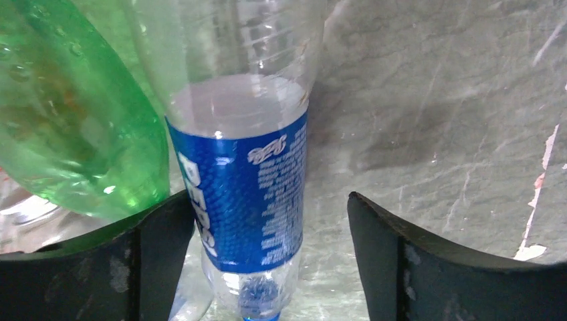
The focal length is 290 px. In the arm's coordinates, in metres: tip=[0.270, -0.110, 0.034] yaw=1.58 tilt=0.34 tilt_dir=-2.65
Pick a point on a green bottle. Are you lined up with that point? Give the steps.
Green bottle: at (83, 143)
Where the gripper would land: (271, 196)
Offset right in the image ≈ -0.072 m
Offset up in the image ≈ 0.039 m
Image right, in the arm's axes = (cos(yaw), sin(yaw)) = (cos(1.58), sin(1.58)) = (-0.009, 1.000)
Image up, in the arm's axes = (-sin(yaw), cos(yaw)) = (-1.000, -0.009)
Move = offset right · image right + offset up · image up = -0.072 · (-0.009, 1.000) + 0.039 · (-1.000, -0.009) = (-0.038, -0.072) m
Target = tip + move = (0.270, -0.110) + (-0.038, -0.072) = (0.232, -0.182) m
Length of the move = √((-0.038)² + (-0.072)²) = 0.081 m
Lined up (within 0.02 m)? 0.081 ≥ 0.02, so no
